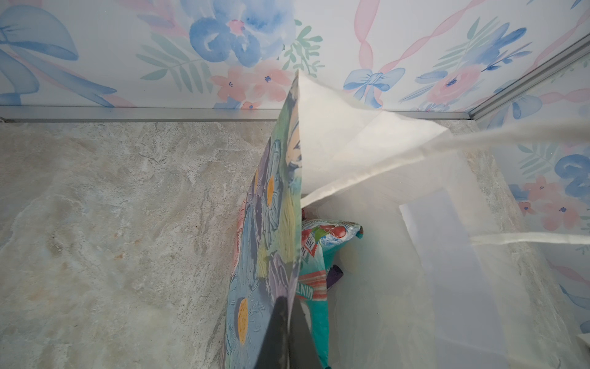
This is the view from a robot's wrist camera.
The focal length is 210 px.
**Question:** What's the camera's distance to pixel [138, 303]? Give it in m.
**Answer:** ~0.268 meters

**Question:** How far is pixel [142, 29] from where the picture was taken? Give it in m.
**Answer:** ~0.262 meters

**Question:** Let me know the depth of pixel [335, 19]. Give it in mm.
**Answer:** ~314 millimeters

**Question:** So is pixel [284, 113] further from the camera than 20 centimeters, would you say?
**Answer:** no

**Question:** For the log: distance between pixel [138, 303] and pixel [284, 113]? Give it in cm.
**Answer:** ~30.4 centimeters

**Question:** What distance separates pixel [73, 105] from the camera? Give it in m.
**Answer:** ~0.331 meters

